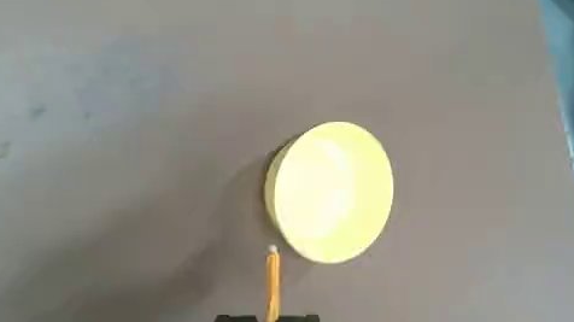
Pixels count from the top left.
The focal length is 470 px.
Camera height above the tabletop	14.6 inches
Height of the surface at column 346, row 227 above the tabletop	0.7 inches
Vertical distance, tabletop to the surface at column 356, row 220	0.8 inches
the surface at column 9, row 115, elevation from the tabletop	0.0 inches
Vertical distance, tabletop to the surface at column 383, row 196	1.6 inches
